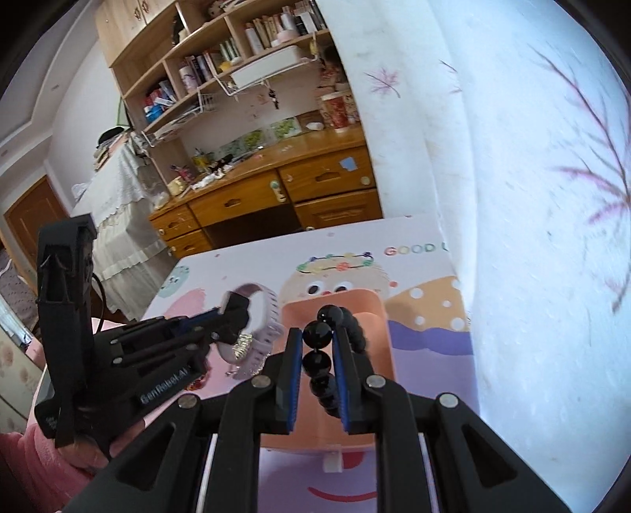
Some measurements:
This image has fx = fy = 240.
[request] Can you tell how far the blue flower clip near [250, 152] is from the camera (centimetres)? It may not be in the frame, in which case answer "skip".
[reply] skip
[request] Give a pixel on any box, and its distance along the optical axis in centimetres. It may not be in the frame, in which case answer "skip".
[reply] [367, 304], 28.9cm
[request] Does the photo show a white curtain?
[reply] yes
